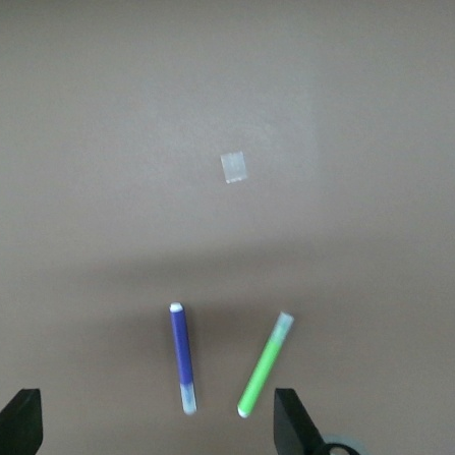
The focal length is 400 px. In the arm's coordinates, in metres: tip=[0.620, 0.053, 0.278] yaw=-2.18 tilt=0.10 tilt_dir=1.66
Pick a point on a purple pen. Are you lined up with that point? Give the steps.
Purple pen: at (178, 323)
Where the gripper would land: (194, 263)
Offset right in the picture ≈ -0.019 m
Offset up in the picture ≈ -0.069 m
Picture right, in the arm's axes = (cos(yaw), sin(yaw)) = (cos(-2.18), sin(-2.18)) = (-0.572, -0.820)
Picture up, in the arm's axes = (-sin(yaw), cos(yaw)) = (0.820, -0.572)
Move = offset right × picture right + offset up × picture up = -0.019 × (-0.572, -0.820) + (-0.069) × (0.820, -0.572) = (-0.046, 0.055) m
New position = tip + move = (0.620, 0.053) + (-0.046, 0.055) = (0.574, 0.108) m
Distance to move = √((-0.046)² + 0.055²) = 0.072 m
Lined up (within 0.02 m)? 0.072 ≥ 0.02, so no
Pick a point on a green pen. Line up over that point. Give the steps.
Green pen: at (274, 345)
Where the gripper would land: (194, 263)
Offset right in the picture ≈ 0.092 m
Offset up in the picture ≈ -0.095 m
Picture right, in the arm's axes = (cos(yaw), sin(yaw)) = (cos(-2.18), sin(-2.18)) = (-0.572, -0.820)
Picture up, in the arm's axes = (-sin(yaw), cos(yaw)) = (0.820, -0.572)
Move = offset right × picture right + offset up × picture up = 0.092 × (-0.572, -0.820) + (-0.095) × (0.820, -0.572) = (-0.131, -0.021) m
New position = tip + move = (0.620, 0.053) + (-0.131, -0.021) = (0.489, 0.032) m
Distance to move = √((-0.131)² + (-0.021)²) = 0.133 m
Lined up before the move (within 0.02 m)? 0.133 ≥ 0.02, so no
